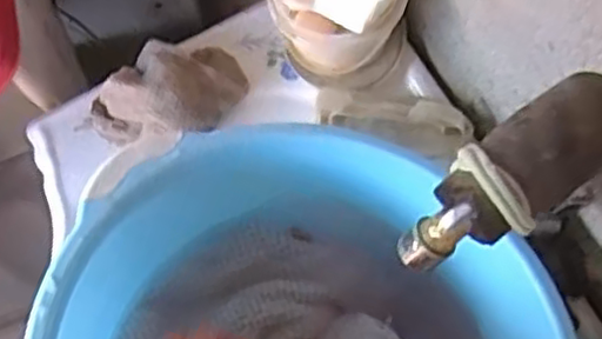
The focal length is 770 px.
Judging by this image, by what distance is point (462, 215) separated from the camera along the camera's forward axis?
1.235 feet

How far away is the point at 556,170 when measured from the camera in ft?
1.207

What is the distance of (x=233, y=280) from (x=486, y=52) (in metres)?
0.277

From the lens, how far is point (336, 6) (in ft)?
2.250

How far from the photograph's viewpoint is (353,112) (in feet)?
2.178

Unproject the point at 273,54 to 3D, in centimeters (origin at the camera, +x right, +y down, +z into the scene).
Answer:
(-2.7, -10.6, 74.6)

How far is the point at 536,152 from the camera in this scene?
0.365 metres

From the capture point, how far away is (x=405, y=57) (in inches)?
28.50

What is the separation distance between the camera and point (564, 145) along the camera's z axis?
367 mm

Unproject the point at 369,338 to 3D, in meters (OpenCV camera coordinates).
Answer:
(0.053, 0.131, 0.589)

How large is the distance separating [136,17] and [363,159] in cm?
117.9

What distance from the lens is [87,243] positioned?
521 millimetres

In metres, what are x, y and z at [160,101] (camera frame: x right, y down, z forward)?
(-0.121, -0.057, 0.671)

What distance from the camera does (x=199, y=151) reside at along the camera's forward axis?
0.570 meters
